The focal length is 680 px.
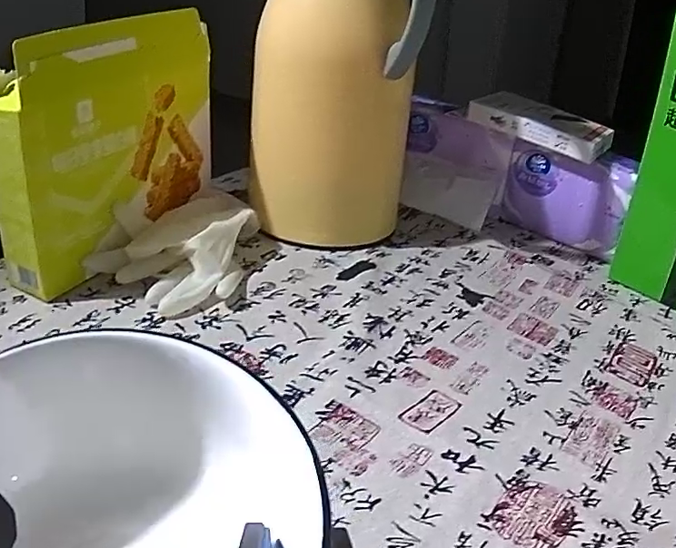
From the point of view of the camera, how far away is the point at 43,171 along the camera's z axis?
1.490 ft

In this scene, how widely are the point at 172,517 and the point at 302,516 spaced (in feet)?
0.19

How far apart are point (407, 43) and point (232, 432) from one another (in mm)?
430

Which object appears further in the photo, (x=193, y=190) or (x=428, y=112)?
(x=428, y=112)

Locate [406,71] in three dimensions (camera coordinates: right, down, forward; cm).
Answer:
(5.8, -17.0, 54.5)

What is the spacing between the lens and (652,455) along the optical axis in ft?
1.34

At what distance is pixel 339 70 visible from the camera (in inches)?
21.25

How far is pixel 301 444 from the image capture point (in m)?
0.14

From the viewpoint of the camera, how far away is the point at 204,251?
20.54 inches

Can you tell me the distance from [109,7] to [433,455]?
117.22 inches

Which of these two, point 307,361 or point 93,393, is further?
point 307,361

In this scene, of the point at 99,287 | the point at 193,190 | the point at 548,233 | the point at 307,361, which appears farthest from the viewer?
the point at 548,233

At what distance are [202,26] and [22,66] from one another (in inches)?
8.10

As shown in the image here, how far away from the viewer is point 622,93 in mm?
3950

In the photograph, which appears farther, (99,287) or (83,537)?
(99,287)

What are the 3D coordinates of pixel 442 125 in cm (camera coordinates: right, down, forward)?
(11.1, -15.9, 70.3)

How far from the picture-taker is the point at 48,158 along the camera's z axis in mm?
456

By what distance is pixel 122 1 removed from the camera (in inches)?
112.30

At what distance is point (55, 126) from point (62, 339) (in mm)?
346

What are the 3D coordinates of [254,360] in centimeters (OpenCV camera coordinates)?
(-5.6, 5.8, 45.4)

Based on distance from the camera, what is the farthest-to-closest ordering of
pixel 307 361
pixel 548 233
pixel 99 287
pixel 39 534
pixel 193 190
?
1. pixel 548 233
2. pixel 193 190
3. pixel 99 287
4. pixel 307 361
5. pixel 39 534

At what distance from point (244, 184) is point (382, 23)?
0.885 ft

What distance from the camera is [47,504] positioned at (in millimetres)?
161
